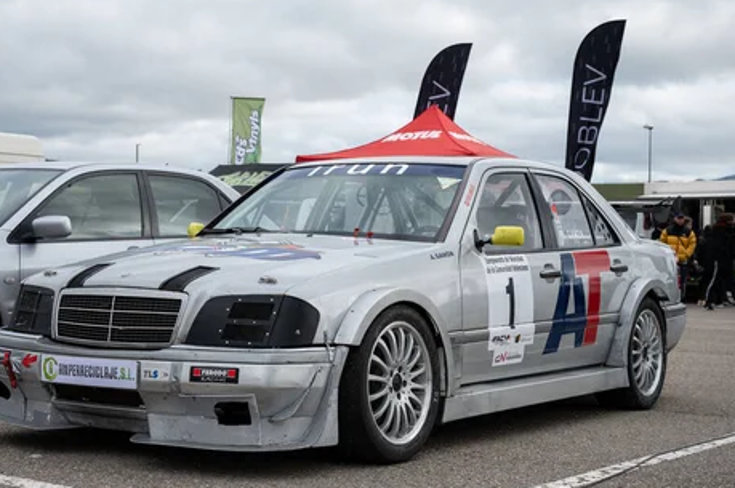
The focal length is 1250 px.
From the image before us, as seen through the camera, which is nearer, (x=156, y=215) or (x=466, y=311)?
(x=466, y=311)

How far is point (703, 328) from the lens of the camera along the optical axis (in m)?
16.0

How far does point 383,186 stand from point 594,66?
17.5m

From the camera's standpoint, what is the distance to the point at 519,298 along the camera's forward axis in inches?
261

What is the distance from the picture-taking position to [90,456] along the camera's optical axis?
5694 millimetres

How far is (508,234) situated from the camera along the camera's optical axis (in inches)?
247

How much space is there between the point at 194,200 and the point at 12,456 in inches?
147

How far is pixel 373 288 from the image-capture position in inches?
221

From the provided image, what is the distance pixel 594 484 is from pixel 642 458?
2.46ft

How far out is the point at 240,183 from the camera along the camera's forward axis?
28196 mm

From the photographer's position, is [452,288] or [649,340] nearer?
[452,288]

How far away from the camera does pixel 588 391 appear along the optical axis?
719 cm

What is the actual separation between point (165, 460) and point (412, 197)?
1958mm

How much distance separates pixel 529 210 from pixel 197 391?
2.69m

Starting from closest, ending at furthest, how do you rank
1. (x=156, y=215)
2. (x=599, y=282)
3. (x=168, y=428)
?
(x=168, y=428), (x=599, y=282), (x=156, y=215)

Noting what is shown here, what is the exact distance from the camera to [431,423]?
5.85 meters

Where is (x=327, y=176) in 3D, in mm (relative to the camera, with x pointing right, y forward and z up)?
(-225, 7040, 378)

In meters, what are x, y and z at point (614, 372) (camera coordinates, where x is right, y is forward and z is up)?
(1.46, 7.45, -0.76)

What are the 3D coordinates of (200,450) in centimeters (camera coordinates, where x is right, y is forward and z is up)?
(-79, 589, -98)

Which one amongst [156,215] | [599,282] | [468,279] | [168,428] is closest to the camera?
[168,428]

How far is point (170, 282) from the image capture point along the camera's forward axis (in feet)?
17.9

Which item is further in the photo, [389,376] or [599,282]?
[599,282]

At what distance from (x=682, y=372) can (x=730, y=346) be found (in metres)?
3.07
